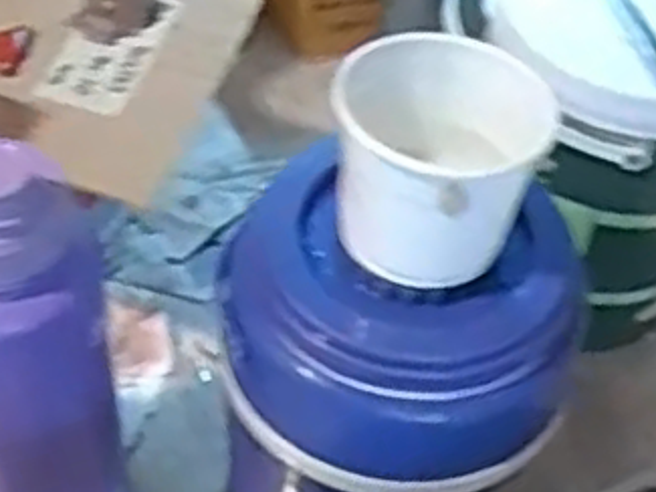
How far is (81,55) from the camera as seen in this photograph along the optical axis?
0.660 meters

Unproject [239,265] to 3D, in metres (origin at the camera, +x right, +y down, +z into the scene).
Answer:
(-0.043, 0.009, 0.599)

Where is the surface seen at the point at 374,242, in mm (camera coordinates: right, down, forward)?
(21, -1, 558)

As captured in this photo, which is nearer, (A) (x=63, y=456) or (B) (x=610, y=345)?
(A) (x=63, y=456)

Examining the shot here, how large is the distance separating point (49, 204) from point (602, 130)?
0.983ft

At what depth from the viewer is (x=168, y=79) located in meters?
0.651

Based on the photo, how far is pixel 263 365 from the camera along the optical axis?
0.569 m

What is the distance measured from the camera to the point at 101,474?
63.8 cm

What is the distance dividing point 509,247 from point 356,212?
72 mm

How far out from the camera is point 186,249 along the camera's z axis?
2.763 feet

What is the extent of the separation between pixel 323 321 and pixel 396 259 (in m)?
0.045

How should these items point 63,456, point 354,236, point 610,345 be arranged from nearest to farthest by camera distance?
point 354,236 < point 63,456 < point 610,345

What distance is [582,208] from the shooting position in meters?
0.720

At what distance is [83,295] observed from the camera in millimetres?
529

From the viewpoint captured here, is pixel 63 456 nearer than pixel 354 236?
No

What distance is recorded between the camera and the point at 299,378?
56.0 cm

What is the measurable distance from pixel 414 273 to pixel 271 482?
205 millimetres

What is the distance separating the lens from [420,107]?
0.552 metres

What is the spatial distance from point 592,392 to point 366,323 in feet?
0.956

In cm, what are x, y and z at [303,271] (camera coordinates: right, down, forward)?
(-1.1, 1.2, 57.0)

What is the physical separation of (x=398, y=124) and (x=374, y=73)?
0.087 feet

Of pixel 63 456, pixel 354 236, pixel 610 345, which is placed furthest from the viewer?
pixel 610 345
